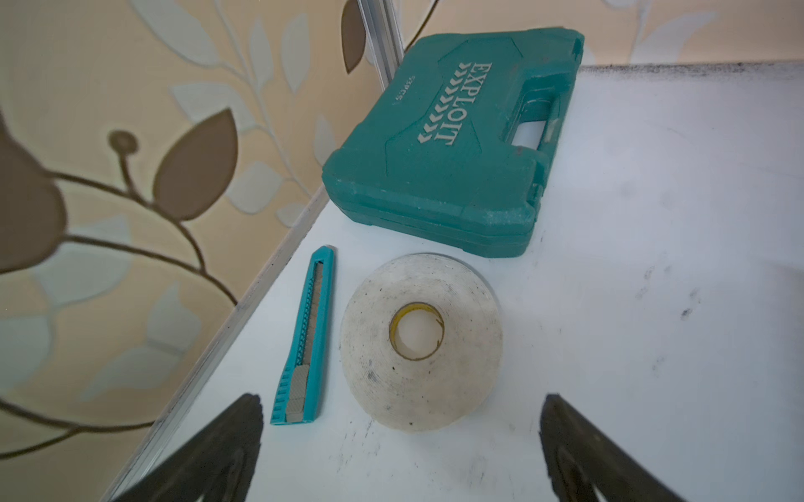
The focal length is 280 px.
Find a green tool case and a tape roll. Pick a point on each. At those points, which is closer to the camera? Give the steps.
Green tool case: at (444, 144), depth ≈ 24.0 cm
Tape roll: at (419, 342), depth ≈ 20.9 cm
Depths: 20.9 < 24.0
Answer: tape roll
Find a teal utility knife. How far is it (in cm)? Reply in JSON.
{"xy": [304, 335], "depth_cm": 22.8}
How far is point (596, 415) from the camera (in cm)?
16.4
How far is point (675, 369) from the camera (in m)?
0.166
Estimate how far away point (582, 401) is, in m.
0.169
